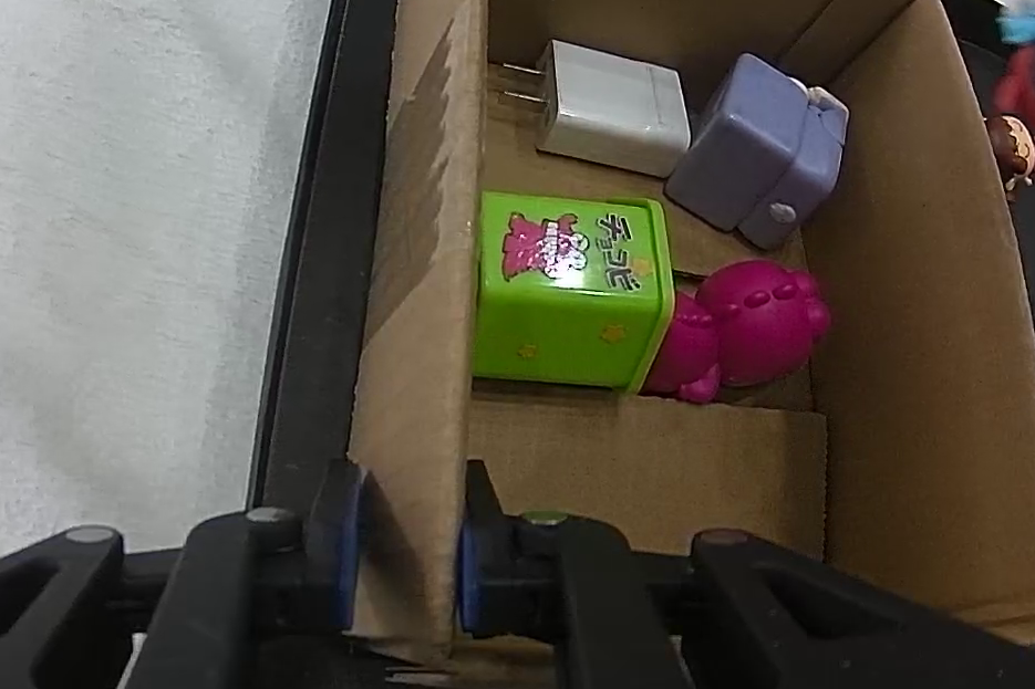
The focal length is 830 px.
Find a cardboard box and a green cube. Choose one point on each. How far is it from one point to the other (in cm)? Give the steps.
Cardboard box: pixel (900, 461), depth ~ 17.4 cm
Green cube: pixel (573, 277), depth ~ 17.4 cm
Offset in the image plane ~ 9.6 cm
Depth offset = 17.4 - 17.4 = 0.0 cm
Distance = sqrt(offset in the image plane**2 + depth offset**2) = sqrt(9.6**2 + 0.0**2) = 9.6 cm
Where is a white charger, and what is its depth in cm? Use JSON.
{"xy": [617, 112], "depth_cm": 22.2}
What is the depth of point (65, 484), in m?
0.18
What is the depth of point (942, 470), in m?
0.16
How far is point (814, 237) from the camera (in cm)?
23.5
